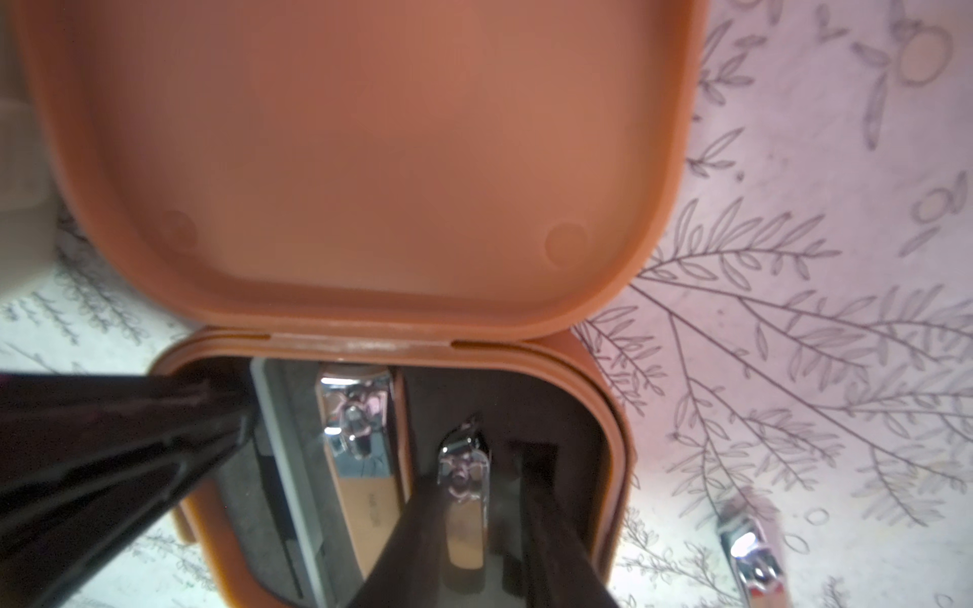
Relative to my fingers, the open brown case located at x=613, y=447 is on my right.
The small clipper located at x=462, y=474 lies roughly 0.6 inches from the fingertips.
